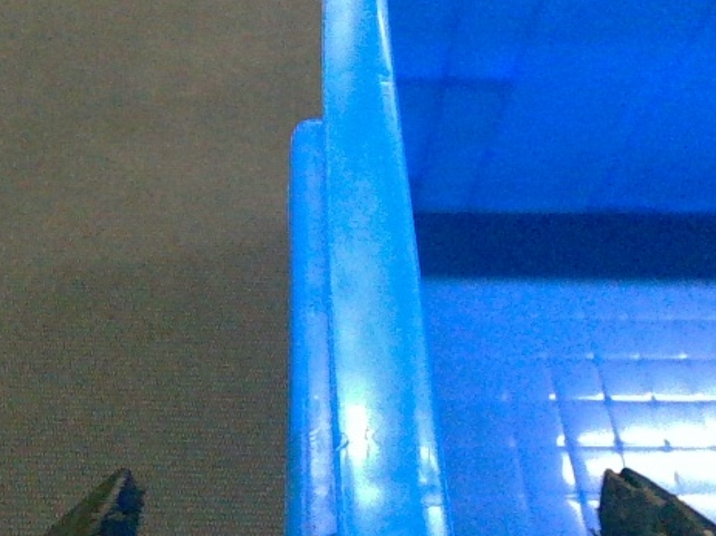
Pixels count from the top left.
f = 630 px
**From this vantage point, how far off is the small blue bin located at [548, 209]?
a: 32.1 cm
b: 58.6 cm**
a

**Does the small blue bin located at [548, 209] lie on the left-hand or right-hand side of the gripper?
a: left
b: right**
b

